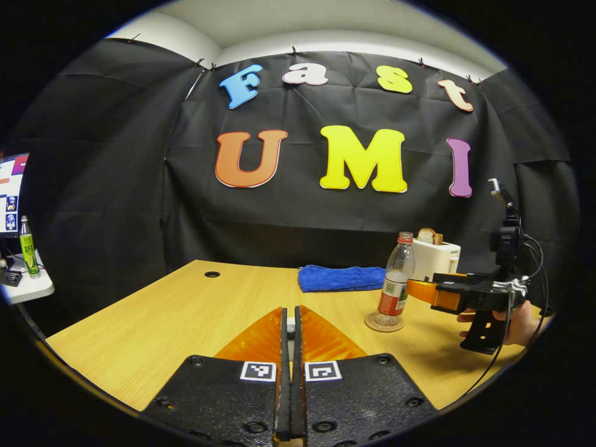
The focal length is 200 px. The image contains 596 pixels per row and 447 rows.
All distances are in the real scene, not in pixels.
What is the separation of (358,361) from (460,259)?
2.824ft

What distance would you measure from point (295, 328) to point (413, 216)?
0.71 metres

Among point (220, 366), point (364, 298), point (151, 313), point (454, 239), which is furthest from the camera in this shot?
point (454, 239)

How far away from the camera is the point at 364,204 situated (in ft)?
2.19

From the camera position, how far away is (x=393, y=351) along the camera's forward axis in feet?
0.76

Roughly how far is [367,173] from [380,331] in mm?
581

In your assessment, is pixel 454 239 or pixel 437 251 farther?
pixel 454 239

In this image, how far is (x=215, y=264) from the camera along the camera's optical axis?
655 millimetres

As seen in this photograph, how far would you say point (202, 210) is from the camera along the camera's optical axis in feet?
2.30

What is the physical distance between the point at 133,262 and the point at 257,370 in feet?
2.50

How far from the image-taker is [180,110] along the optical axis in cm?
68.2

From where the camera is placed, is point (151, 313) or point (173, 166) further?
point (173, 166)

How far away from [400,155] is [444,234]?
0.41 m

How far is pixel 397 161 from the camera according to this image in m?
0.65

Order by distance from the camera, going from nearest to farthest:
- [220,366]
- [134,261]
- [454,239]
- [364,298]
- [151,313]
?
1. [220,366]
2. [151,313]
3. [364,298]
4. [134,261]
5. [454,239]

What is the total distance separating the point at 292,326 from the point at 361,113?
2.808 feet

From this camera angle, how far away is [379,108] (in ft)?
2.15

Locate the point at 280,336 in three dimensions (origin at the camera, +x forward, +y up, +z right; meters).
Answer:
(0.101, -0.077, -0.010)

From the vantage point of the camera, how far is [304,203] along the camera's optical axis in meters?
0.68

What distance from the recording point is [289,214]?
0.68 meters

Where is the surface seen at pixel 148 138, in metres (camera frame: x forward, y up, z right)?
(0.544, 0.390, -0.594)

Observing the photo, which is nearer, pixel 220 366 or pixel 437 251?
pixel 220 366

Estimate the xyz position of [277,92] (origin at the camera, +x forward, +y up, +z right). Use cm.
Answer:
(72.6, 69.7, -9.0)
